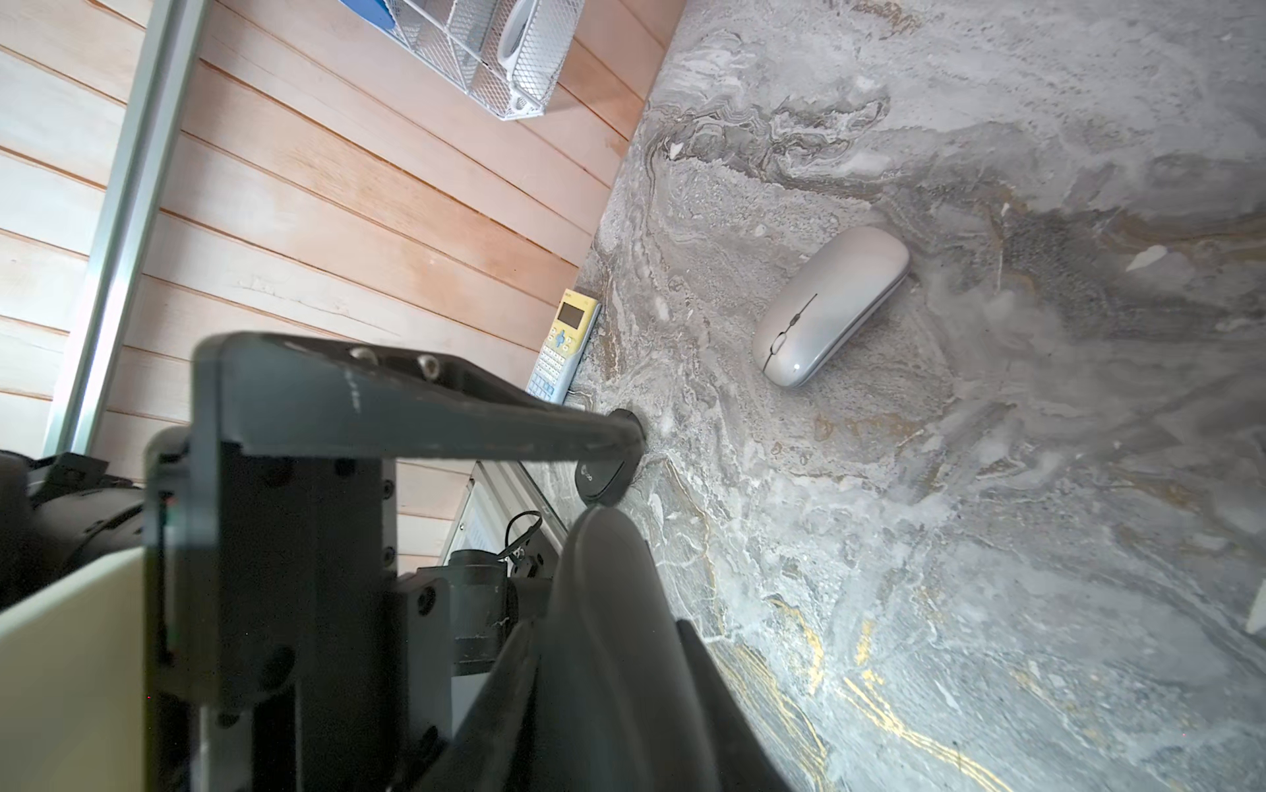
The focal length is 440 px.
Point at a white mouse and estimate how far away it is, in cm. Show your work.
Position in the image: (850, 276)
Edges: (796, 273), (856, 331)
Size in the image = √((856 − 796)² + (331 − 273)²) = 83 px
Real size ≈ 5.5 cm
Depth = focal length × real size ÷ size in the image = 440 × 5.5 ÷ 83 = 29.2 cm
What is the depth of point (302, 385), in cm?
8.1
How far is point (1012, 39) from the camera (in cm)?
25.2
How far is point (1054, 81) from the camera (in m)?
0.233
